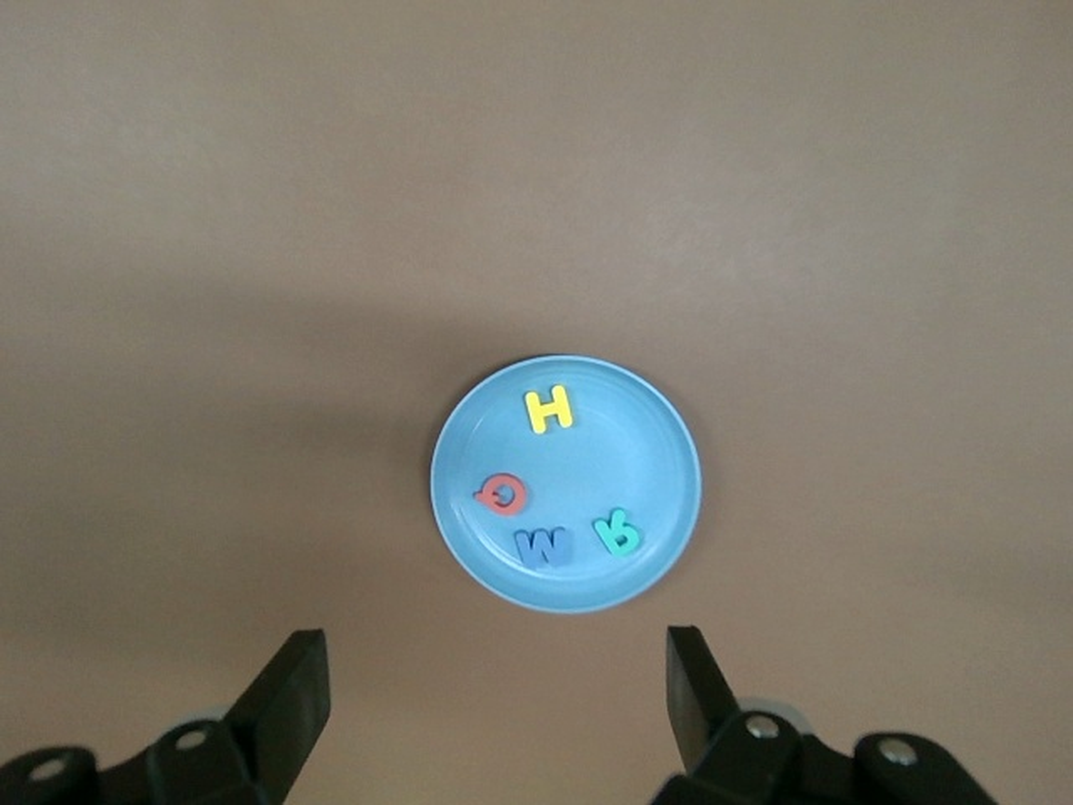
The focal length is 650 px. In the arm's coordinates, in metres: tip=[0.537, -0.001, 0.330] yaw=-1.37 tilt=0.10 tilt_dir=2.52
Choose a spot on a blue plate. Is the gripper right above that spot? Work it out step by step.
Blue plate: pixel (567, 468)
Going straight down, the gripper lands at: (554, 406)
Offset right in the picture ≈ 0.009 m
Offset up in the picture ≈ -0.049 m
Picture right, in the arm's axes = (cos(yaw), sin(yaw)) = (cos(-1.37), sin(-1.37)) = (0.199, -0.980)
Picture up, in the arm's axes = (-sin(yaw), cos(yaw)) = (0.980, 0.199)
Move = offset right × picture right + offset up × picture up = 0.009 × (0.199, -0.980) + (-0.049) × (0.980, 0.199) = (-0.046, -0.019) m
Target = tip + move = (0.537, -0.001) + (-0.046, -0.019) = (0.491, -0.020) m
Distance to move = √((-0.046)² + (-0.019)²) = 0.050 m
Lined up (within 0.02 m)? 0.050 ≥ 0.02, so no
